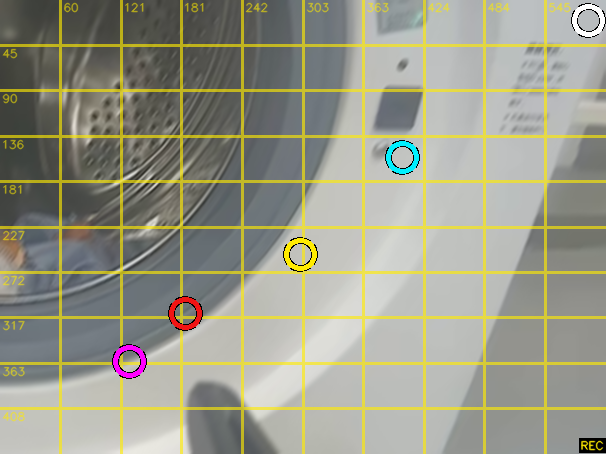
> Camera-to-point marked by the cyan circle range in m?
0.437 meters
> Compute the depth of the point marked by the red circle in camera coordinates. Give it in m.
0.429 meters
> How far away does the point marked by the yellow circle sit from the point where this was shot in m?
0.445 meters
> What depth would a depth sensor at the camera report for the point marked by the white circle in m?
0.422 meters
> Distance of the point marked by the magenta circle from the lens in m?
0.434 meters
